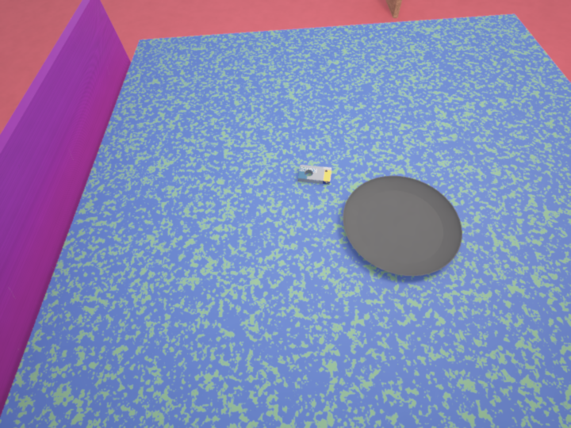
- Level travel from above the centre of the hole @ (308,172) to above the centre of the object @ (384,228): 7.4 inches
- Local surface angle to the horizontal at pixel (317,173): 1 degree
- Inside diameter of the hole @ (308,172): 0.7 inches
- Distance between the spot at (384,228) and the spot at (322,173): 6.1 inches
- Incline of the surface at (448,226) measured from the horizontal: 22 degrees
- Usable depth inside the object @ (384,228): 0.5 inches
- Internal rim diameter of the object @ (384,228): 7.5 inches
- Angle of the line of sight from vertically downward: 32 degrees
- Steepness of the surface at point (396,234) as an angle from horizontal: 0 degrees
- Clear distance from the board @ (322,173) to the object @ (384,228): 1.9 inches
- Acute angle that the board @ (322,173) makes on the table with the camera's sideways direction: 10 degrees
